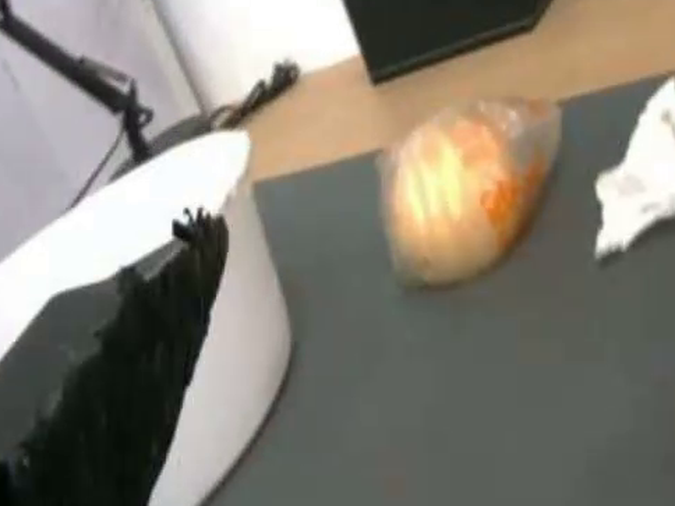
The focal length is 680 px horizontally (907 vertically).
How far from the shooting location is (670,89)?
31.5 centimetres

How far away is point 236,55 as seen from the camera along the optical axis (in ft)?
3.378

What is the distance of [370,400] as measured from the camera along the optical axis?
1.146 feet

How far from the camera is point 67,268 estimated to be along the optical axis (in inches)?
18.75

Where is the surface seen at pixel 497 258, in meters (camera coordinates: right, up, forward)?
(0.088, -0.002, 0.363)

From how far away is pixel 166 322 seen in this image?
107mm

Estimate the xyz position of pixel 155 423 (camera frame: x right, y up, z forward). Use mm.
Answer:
(-25, -18, 103)

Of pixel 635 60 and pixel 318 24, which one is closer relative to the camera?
pixel 635 60

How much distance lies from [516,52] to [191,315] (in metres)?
0.536

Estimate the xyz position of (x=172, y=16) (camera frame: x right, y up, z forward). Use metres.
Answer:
(-0.241, 0.267, 1.065)

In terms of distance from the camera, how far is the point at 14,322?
46.2 cm

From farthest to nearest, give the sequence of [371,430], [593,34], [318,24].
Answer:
[318,24] → [593,34] → [371,430]

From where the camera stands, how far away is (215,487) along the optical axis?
34.6 centimetres

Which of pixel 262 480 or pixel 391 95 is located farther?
pixel 391 95

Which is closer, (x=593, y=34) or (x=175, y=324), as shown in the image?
(x=175, y=324)

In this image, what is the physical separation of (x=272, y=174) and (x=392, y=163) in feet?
1.074

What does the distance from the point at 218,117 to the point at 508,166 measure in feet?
2.177

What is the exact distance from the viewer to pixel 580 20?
1.880 ft

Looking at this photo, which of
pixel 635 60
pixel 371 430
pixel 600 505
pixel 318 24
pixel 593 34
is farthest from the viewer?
pixel 318 24

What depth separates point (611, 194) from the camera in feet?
1.098

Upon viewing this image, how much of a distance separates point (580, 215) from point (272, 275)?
0.580ft

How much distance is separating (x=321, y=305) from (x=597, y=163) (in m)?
0.184
